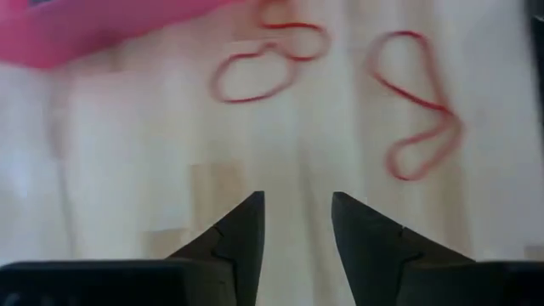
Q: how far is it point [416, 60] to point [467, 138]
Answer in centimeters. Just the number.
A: 7.2
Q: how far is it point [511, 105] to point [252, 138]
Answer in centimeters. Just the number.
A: 20.2
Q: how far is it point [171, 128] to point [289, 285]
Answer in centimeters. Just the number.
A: 15.4
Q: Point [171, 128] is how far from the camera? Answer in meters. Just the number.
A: 0.217
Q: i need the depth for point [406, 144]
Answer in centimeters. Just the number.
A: 21.2
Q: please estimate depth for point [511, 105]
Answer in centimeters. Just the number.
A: 21.0
